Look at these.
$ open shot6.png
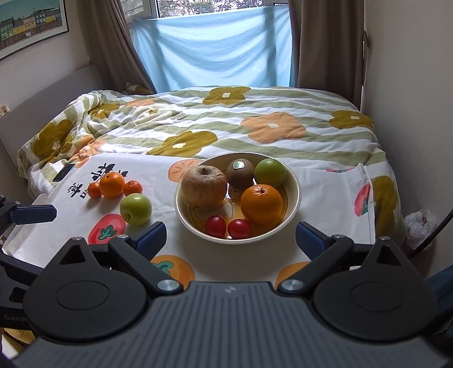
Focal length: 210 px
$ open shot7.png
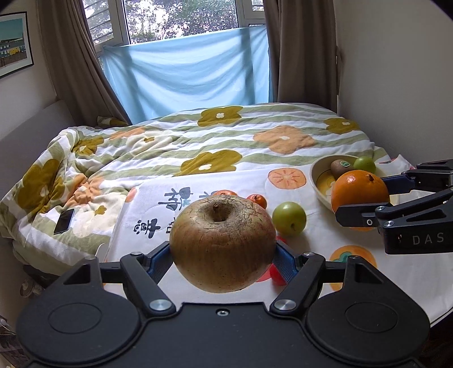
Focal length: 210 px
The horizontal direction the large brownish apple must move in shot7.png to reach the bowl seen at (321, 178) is right.
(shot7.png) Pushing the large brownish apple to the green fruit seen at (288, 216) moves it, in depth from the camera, farther
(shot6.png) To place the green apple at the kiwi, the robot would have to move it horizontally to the right in the image.
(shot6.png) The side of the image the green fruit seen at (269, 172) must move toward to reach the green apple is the left.
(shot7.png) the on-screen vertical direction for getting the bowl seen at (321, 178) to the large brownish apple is down
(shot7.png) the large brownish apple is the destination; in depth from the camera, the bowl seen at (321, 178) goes closer
